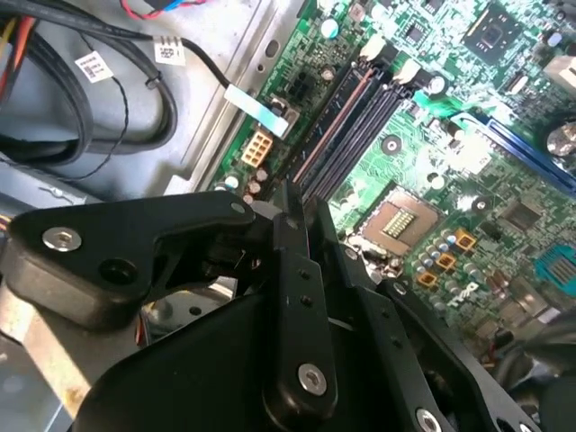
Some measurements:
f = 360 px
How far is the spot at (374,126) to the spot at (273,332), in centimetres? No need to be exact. roughly 15 cm
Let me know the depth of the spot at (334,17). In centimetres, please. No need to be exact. roughly 17 cm
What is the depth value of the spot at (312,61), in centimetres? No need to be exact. roughly 18 cm
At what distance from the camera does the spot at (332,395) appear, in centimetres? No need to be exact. roughly 6 cm
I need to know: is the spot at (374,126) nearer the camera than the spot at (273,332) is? nope
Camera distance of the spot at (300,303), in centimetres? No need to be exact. roughly 8 cm
